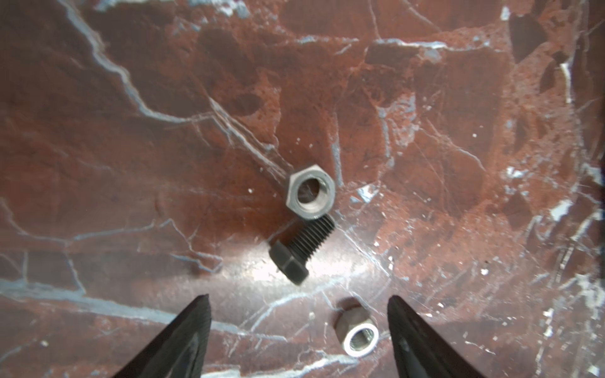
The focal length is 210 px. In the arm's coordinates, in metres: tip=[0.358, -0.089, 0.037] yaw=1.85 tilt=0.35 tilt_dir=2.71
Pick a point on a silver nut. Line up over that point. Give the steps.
Silver nut: at (357, 334)
Where the gripper would land: (287, 271)
Gap right in the picture ≈ 0.043 m
Gap up in the picture ≈ -0.045 m
Picture right, in the arm's axes = (cos(yaw), sin(yaw)) = (cos(1.85), sin(1.85)) = (-0.276, 0.961)
Picture up, in the arm's axes = (-sin(yaw), cos(yaw)) = (-0.961, -0.276)
Move = gap right × picture right + gap up × picture up = 0.043 × (-0.276, 0.961) + (-0.045) × (-0.961, -0.276) = (0.031, 0.054) m
New position = tip + move = (0.358, -0.089) + (0.031, 0.054) = (0.389, -0.035) m
Distance to move = √(0.031² + 0.054²) = 0.062 m
Already lined up (within 0.02 m)? 0.062 ≥ 0.02, so no
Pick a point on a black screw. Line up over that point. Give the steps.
Black screw: at (299, 252)
Where the gripper would land: (287, 271)
Gap right in the picture ≈ 0.003 m
Gap up in the picture ≈ 0.019 m
Picture right, in the arm's axes = (cos(yaw), sin(yaw)) = (cos(1.85), sin(1.85)) = (-0.276, 0.961)
Picture up, in the arm's axes = (-sin(yaw), cos(yaw)) = (-0.961, -0.276)
Move = gap right × picture right + gap up × picture up = 0.003 × (-0.276, 0.961) + 0.019 × (-0.961, -0.276) = (-0.019, -0.002) m
New position = tip + move = (0.358, -0.089) + (-0.019, -0.002) = (0.339, -0.091) m
Distance to move = √((-0.019)² + (-0.002)²) = 0.019 m
Already lined up (within 0.02 m)? 0.019 < 0.02, so yes
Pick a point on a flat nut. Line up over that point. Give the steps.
Flat nut: at (310, 191)
Where the gripper would land: (287, 271)
Gap right in the picture ≈ 0.013 m
Gap up in the picture ≈ 0.044 m
Picture right, in the arm's axes = (cos(yaw), sin(yaw)) = (cos(1.85), sin(1.85)) = (-0.276, 0.961)
Picture up, in the arm's axes = (-sin(yaw), cos(yaw)) = (-0.961, -0.276)
Move = gap right × picture right + gap up × picture up = 0.013 × (-0.276, 0.961) + 0.044 × (-0.961, -0.276) = (-0.046, 0.000) m
New position = tip + move = (0.358, -0.089) + (-0.046, 0.000) = (0.312, -0.089) m
Distance to move = √((-0.046)² + 0.000²) = 0.046 m
Already lined up (within 0.02 m)? 0.046 ≥ 0.02, so no
